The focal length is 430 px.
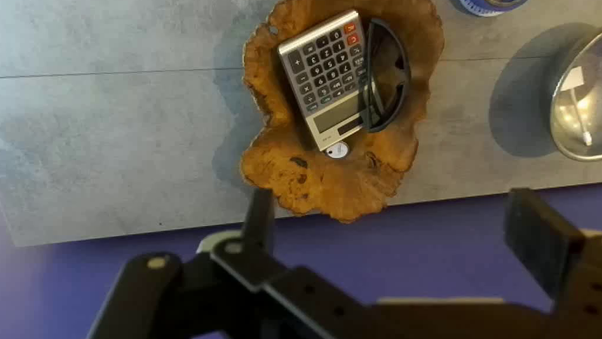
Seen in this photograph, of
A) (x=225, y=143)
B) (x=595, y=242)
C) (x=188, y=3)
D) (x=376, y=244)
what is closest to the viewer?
(x=595, y=242)

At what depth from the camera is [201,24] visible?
477mm

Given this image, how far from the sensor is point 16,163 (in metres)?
0.512

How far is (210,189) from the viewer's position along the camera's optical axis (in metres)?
0.576

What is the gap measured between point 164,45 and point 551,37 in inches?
19.71

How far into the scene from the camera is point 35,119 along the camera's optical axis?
0.493 m

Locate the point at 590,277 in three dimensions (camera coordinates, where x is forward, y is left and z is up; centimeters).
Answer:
(9.5, -6.4, -2.4)

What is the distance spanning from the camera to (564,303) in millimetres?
87

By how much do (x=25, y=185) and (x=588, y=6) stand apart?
754mm

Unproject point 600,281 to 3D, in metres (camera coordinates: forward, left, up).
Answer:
(0.093, -0.065, -0.024)

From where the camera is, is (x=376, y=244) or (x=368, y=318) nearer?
(x=368, y=318)

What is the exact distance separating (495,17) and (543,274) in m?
0.494

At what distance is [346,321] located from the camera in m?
0.083

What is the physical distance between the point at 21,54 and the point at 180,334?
0.464 meters

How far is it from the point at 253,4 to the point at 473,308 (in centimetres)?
44.9

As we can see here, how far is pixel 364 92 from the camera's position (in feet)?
1.725

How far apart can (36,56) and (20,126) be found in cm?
8.7

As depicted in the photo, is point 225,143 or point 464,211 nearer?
point 225,143

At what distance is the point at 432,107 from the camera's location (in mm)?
588

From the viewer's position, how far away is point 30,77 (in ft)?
1.544

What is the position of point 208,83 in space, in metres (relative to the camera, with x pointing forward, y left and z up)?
(0.511, 0.110, 0.103)

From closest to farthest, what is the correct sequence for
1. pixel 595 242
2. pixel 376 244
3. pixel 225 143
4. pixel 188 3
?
pixel 595 242, pixel 188 3, pixel 225 143, pixel 376 244

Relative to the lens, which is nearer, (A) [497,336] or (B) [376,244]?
(A) [497,336]
